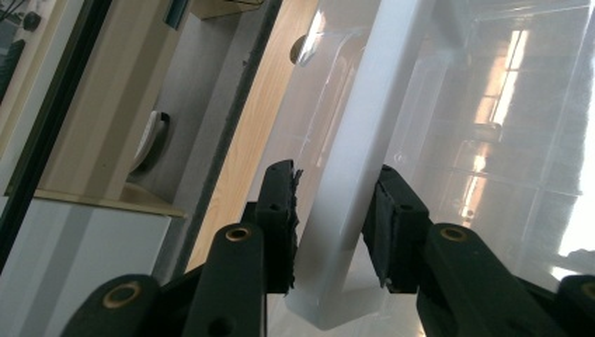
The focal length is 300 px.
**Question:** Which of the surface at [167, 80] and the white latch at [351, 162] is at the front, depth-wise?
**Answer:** The white latch at [351, 162]

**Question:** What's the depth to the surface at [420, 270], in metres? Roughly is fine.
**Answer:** Approx. 0.08m

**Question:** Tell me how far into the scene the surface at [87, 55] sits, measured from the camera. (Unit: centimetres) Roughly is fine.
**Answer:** Approx. 82cm

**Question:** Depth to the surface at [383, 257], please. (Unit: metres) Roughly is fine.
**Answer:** Approx. 0.08m

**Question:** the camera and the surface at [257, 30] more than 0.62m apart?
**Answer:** Yes

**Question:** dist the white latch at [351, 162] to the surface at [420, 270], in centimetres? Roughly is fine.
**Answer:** Approx. 3cm

